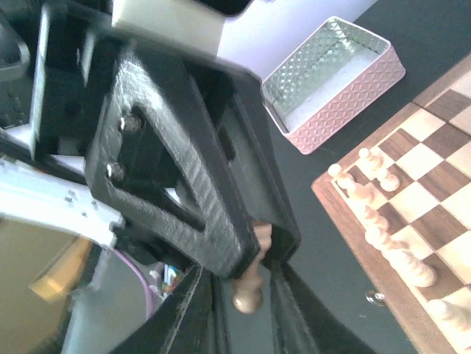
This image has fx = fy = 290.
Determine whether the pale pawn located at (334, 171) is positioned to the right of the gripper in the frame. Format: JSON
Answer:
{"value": true}
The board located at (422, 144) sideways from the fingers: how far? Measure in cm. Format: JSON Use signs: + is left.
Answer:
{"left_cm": -18}
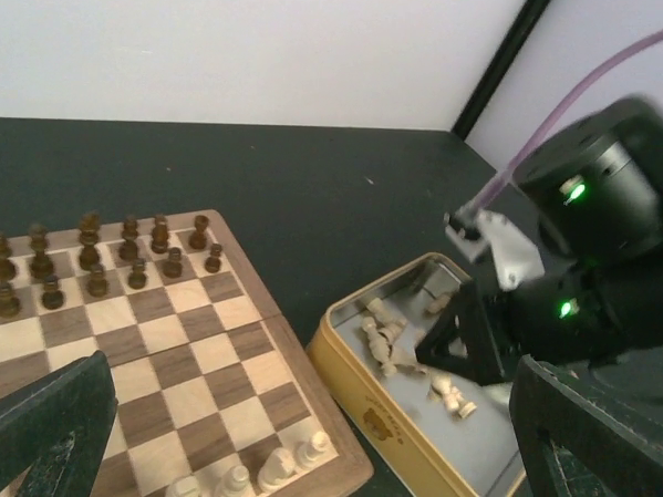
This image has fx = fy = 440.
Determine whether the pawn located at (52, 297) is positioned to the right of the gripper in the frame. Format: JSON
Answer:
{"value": false}
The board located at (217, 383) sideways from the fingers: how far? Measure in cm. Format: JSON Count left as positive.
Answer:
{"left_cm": 7}
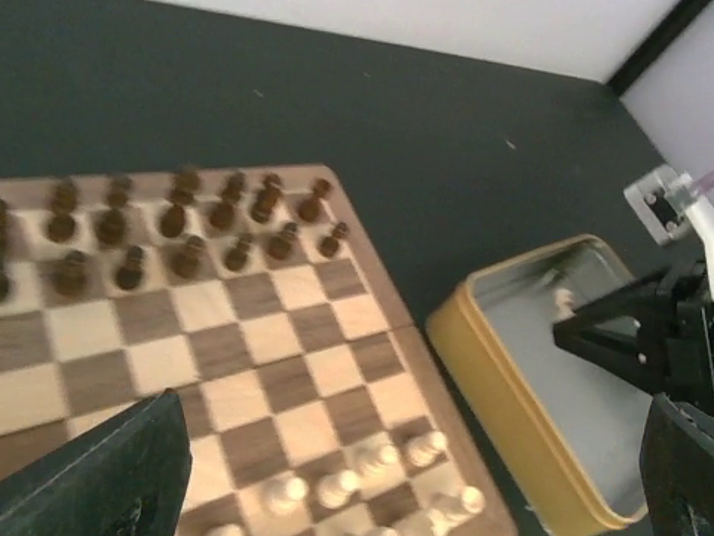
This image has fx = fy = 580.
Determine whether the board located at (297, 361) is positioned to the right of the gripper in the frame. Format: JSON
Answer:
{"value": false}
